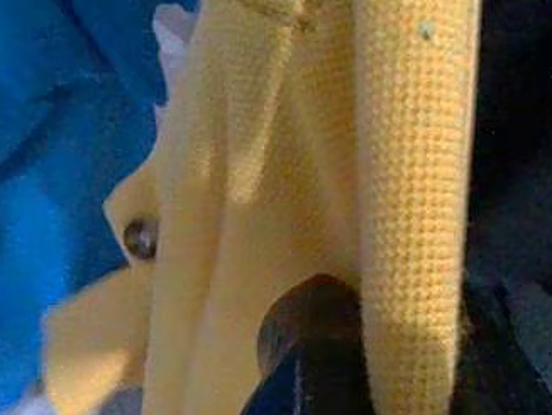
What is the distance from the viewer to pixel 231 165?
0.346ft

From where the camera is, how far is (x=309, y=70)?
0.085m

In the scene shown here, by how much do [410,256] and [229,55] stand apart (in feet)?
0.156

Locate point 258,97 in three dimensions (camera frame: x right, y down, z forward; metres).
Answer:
(-0.002, -0.014, 0.094)

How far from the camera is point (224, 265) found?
0.110 meters

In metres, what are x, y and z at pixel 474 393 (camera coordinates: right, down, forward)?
(0.018, 0.017, 0.061)

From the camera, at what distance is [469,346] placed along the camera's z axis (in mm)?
66

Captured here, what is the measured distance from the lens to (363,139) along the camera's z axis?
0.218ft

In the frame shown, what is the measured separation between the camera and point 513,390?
61 mm

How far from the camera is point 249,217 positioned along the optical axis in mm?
101

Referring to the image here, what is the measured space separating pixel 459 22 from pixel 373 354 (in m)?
0.032

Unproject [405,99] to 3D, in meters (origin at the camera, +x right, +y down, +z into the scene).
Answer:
(0.012, -0.010, 0.064)

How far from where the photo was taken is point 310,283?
8.4cm

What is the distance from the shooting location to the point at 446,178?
0.210ft
